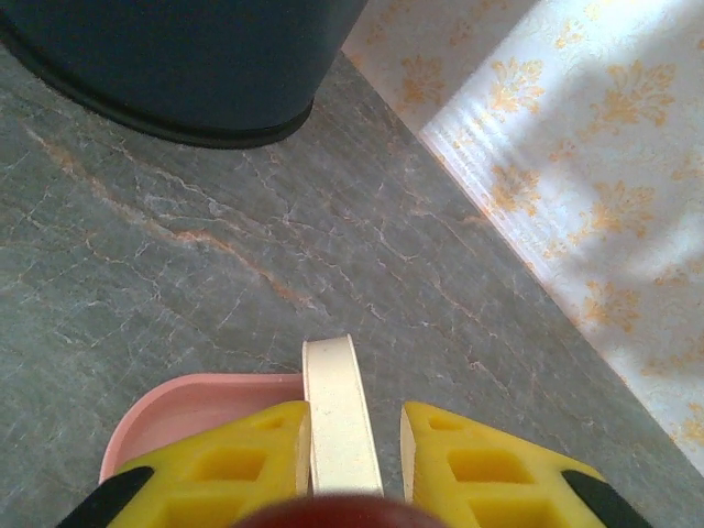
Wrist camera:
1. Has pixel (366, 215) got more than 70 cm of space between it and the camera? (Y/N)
N
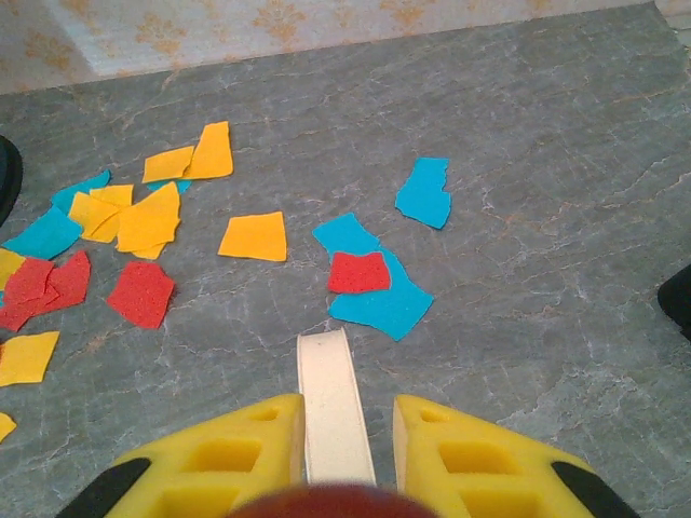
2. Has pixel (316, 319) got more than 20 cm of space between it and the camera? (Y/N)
Y
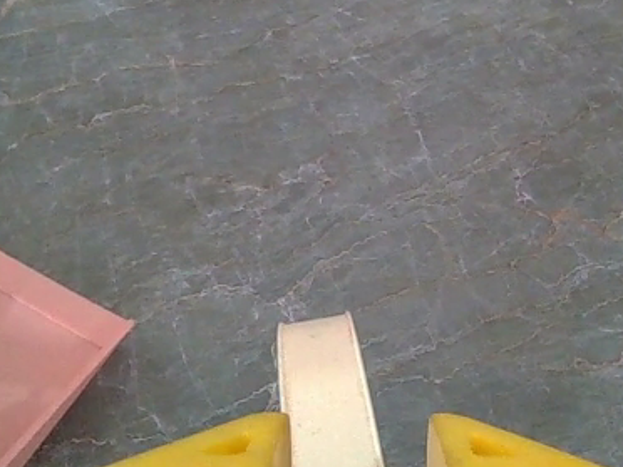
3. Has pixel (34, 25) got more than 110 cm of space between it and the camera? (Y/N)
N
